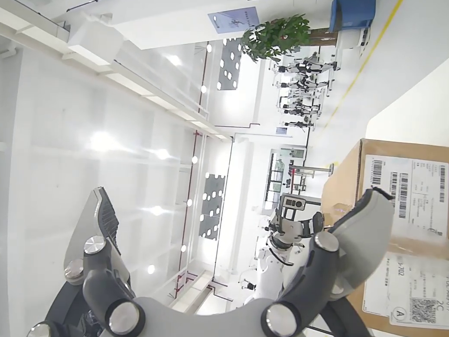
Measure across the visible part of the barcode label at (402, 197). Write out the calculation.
True span ≈ 5.6 cm
Edge pixels: (402, 218), (404, 173)
Apparent span = √((404 − 402)² + (218 − 173)²) = 45 px
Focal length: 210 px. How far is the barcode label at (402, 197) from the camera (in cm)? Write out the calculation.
Depth = focal length × true span / apparent span = 210 × 5.6 / 45 = 26.1 cm
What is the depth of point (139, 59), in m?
4.300
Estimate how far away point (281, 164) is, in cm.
557.3
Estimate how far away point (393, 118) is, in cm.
60.2
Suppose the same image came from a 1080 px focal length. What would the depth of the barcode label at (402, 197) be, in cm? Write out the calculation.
Depth = focal length × true span / apparent span = 1080 × 5.6 / 45 = 134.4 cm
